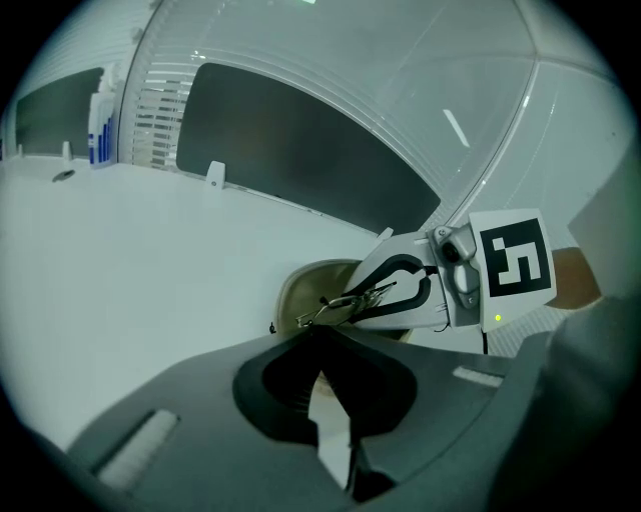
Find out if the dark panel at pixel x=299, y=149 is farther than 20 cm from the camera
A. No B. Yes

B. Yes

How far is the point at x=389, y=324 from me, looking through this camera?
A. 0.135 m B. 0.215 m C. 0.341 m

A. 0.135 m

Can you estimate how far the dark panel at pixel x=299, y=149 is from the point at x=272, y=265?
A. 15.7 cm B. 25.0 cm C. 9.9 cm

B. 25.0 cm

